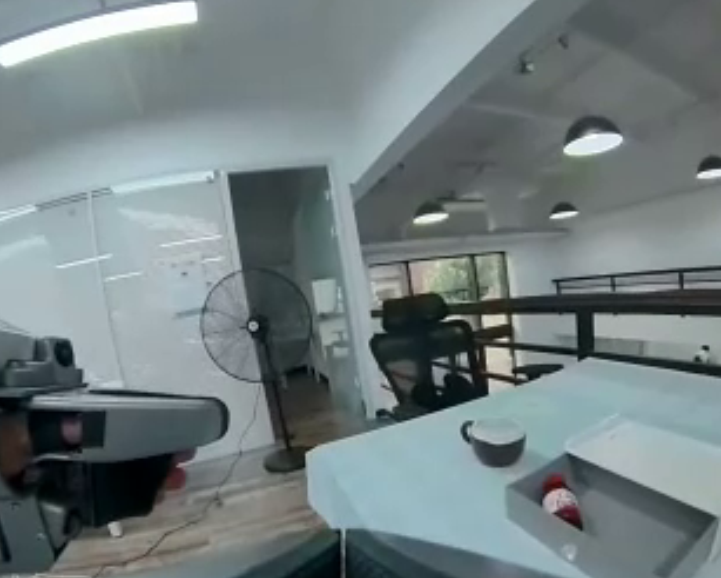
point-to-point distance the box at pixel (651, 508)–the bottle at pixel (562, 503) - 0.13 metres
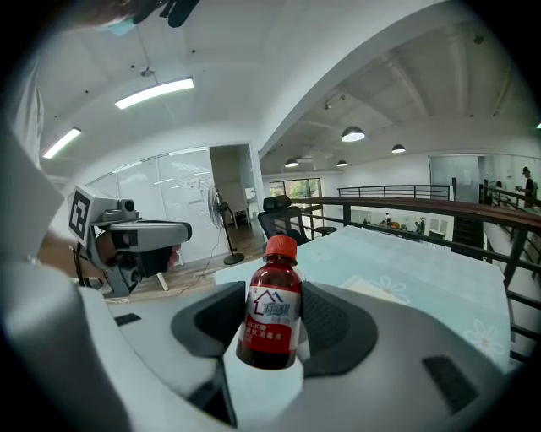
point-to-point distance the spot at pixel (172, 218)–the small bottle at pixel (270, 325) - 2.93 metres
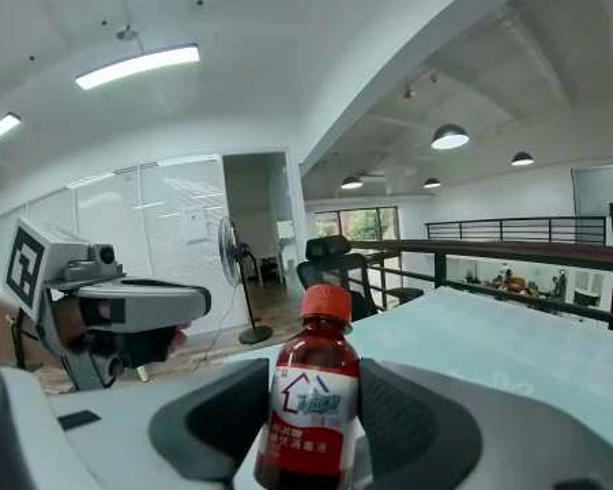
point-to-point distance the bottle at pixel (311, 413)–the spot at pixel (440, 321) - 0.74 metres
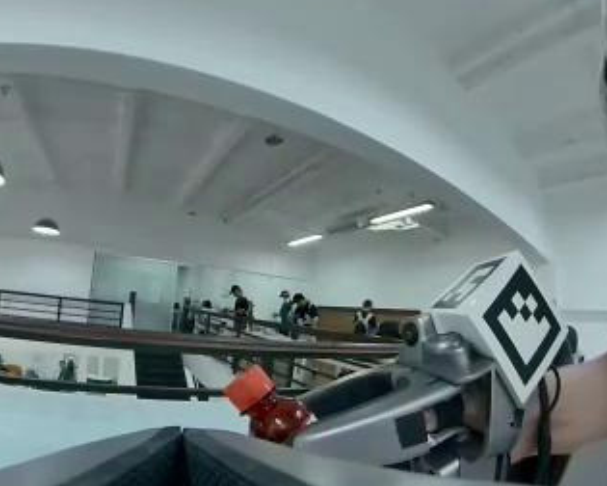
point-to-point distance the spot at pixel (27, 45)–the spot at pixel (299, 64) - 1.36 metres
